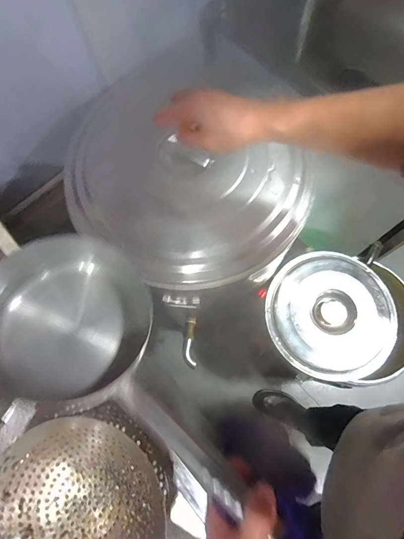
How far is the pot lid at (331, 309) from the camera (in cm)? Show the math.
Endpoints: (264, 317), (398, 317)
Real span ≈ 36.6 cm
Span in the image = 398 - 264 = 134 px
Focal length ≈ 320 px
Depth = focal length * real span / span in the image = 320 * 36.6 / 134 = 87.4 cm
